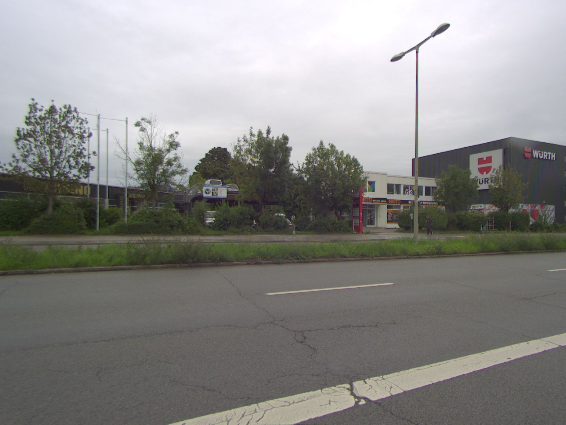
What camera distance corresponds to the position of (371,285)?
750cm

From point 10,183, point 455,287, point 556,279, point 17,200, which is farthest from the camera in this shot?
point 10,183

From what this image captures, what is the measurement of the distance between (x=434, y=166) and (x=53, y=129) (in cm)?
5440

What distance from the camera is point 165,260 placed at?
30.8 ft

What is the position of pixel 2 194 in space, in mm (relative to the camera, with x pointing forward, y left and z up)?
(27081, 21096, 1307)

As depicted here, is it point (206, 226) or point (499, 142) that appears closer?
point (206, 226)

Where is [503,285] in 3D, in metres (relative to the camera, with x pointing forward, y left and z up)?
(7.90, -5.13, -1.63)

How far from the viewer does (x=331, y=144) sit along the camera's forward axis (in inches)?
1328

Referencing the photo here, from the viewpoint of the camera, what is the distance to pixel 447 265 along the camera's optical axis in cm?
1088

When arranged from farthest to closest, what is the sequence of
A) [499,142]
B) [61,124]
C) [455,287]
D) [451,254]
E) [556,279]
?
1. [499,142]
2. [61,124]
3. [451,254]
4. [556,279]
5. [455,287]

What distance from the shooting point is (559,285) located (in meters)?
7.89

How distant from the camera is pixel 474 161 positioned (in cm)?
5154

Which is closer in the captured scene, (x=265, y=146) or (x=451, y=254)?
(x=451, y=254)

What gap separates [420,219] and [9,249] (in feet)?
120

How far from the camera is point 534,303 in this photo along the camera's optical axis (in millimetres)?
6207

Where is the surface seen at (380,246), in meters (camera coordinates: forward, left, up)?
(12.26, -3.47, -1.16)

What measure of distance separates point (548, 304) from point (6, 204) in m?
28.4

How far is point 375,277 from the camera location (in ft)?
27.8

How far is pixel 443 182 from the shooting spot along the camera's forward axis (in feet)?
128

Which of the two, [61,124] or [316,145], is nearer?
[61,124]

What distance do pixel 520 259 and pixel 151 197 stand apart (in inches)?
934

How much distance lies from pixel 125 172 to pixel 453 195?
33.4 metres

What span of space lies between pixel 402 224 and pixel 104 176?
103 ft
